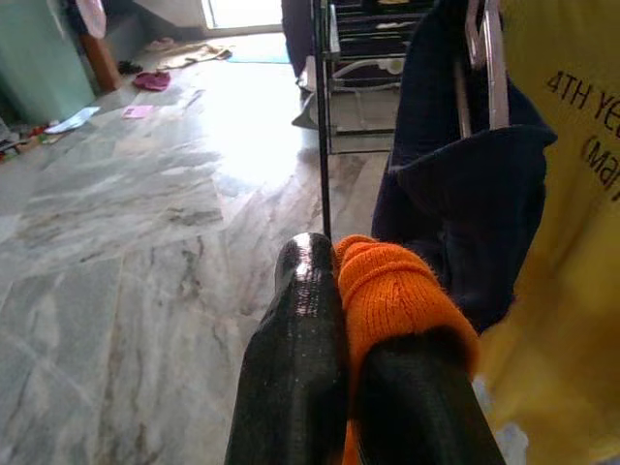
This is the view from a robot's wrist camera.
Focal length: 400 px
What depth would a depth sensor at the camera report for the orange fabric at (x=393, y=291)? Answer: ~2.5 inches
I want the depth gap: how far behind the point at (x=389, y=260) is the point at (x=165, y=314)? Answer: ~35.9 inches
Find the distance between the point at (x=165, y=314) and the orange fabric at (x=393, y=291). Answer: ~40.0 inches
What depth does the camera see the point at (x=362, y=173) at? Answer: ~54.1 inches
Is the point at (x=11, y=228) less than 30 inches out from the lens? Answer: No
